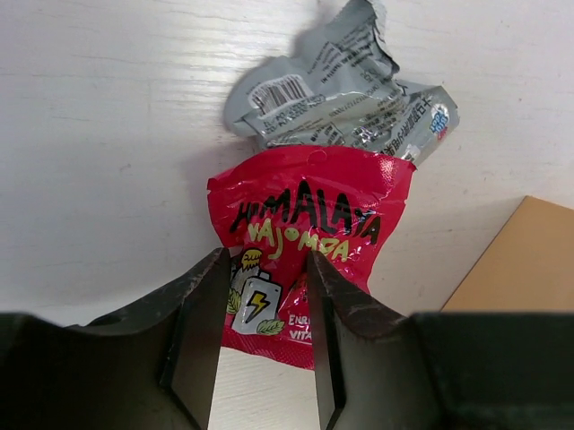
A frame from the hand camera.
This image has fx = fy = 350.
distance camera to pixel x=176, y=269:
6.0 inches
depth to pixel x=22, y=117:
4.5 inches
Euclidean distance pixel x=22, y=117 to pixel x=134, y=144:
1.4 inches
